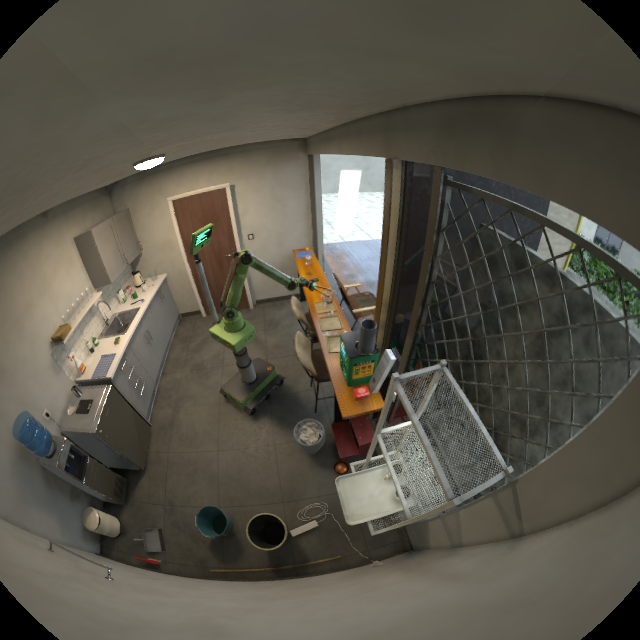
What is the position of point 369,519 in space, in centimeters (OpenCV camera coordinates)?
(28.8, 116.0, 110.1)

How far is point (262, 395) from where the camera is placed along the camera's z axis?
2516mm

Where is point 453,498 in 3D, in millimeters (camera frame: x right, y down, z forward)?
(377, 504, 504)

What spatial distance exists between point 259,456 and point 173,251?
3.086 m

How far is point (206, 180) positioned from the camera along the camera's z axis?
275.4cm

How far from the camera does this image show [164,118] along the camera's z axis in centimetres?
52.8

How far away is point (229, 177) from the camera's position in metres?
2.814

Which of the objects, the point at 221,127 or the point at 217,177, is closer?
the point at 221,127

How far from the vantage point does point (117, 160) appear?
0.923m

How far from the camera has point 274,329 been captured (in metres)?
3.597

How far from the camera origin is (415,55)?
251 mm

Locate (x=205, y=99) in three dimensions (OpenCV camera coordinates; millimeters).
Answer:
(-337, -649, 471)

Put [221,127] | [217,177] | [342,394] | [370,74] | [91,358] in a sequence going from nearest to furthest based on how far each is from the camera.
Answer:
[370,74] → [221,127] → [342,394] → [91,358] → [217,177]

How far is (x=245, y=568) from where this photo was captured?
4.042 ft

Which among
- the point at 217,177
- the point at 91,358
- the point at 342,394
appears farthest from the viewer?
the point at 217,177

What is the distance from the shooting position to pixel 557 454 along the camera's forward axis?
36.2cm

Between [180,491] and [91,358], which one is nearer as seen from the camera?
[180,491]

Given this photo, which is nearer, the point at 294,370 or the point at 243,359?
the point at 243,359

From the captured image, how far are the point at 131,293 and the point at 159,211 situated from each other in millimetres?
1229

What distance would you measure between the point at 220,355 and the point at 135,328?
1.230 metres

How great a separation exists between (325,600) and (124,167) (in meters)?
3.027

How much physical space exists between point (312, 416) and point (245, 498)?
3.589 feet

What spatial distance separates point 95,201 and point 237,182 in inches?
81.44
